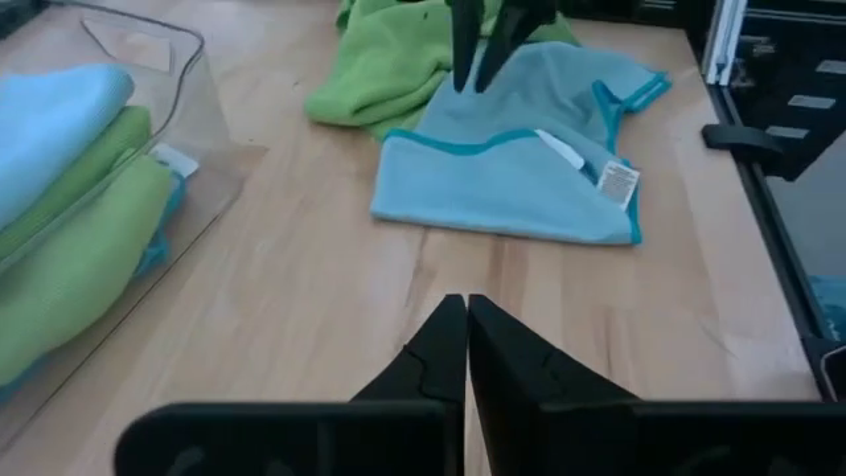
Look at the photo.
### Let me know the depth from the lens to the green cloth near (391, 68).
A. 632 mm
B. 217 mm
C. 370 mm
C. 370 mm

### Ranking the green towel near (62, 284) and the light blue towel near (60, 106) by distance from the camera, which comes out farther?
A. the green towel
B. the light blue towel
B. the light blue towel

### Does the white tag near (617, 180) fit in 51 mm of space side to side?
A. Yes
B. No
A. Yes

